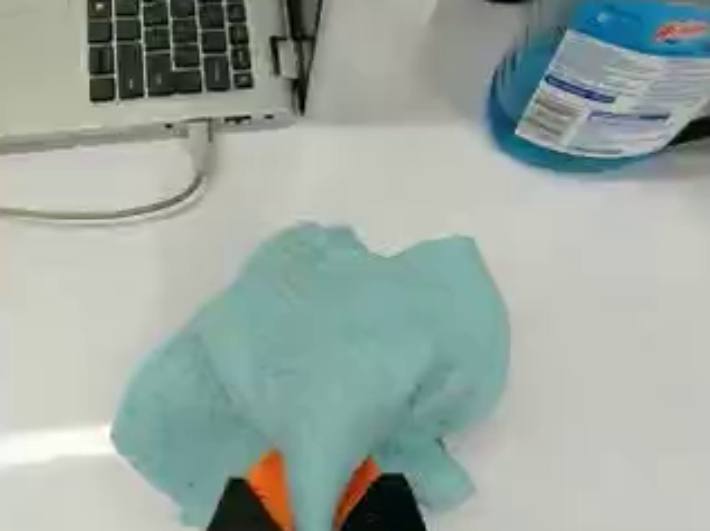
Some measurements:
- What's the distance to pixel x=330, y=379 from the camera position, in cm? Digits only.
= 13.9
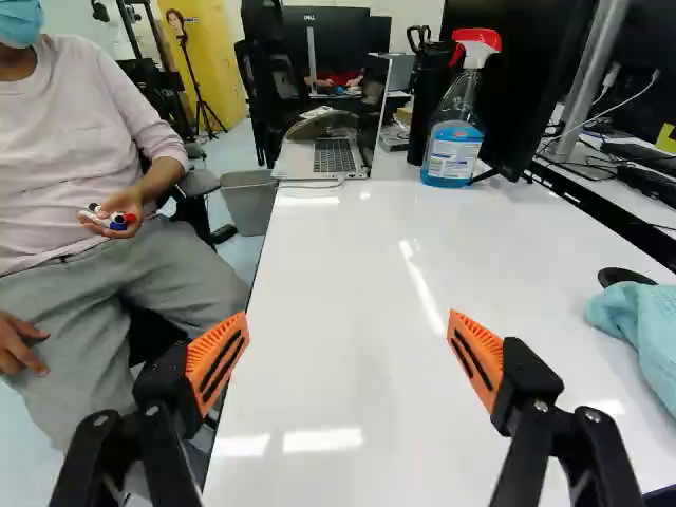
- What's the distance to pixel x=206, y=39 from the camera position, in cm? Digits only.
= 313.9
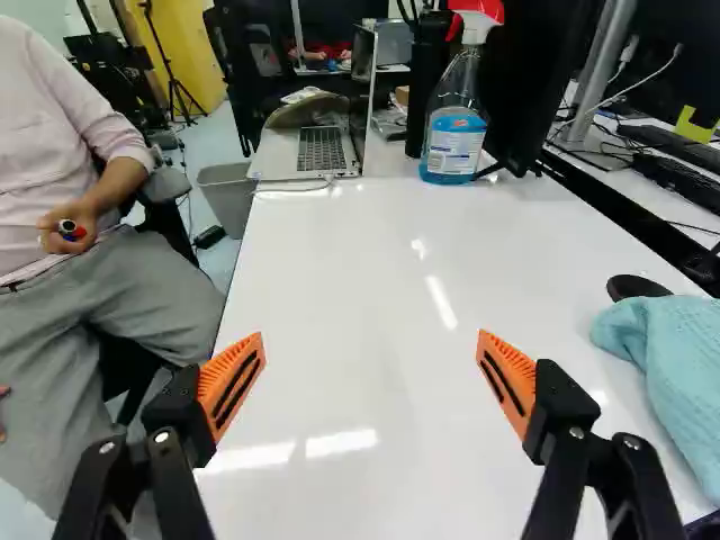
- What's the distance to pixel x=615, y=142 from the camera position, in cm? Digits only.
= 68.6
